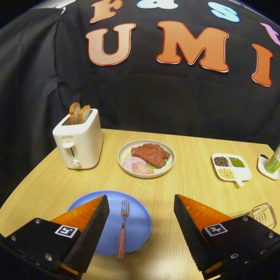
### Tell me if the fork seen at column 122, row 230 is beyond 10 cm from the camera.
Yes

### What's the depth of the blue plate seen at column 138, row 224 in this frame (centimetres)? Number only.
26.0

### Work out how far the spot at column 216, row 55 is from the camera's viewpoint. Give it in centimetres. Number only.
45.4

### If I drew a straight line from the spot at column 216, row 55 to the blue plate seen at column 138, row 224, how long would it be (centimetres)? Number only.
81.3

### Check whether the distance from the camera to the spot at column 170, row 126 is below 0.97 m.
Yes

